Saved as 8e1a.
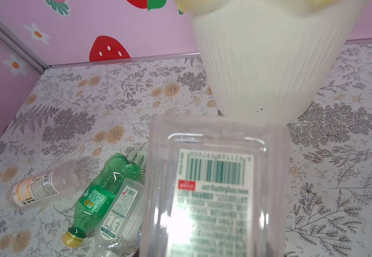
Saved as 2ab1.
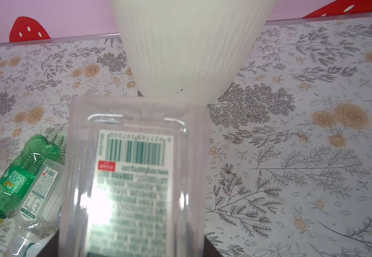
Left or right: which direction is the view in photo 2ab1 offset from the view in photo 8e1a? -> right
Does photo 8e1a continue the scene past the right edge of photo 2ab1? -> no
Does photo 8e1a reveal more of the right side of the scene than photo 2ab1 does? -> no
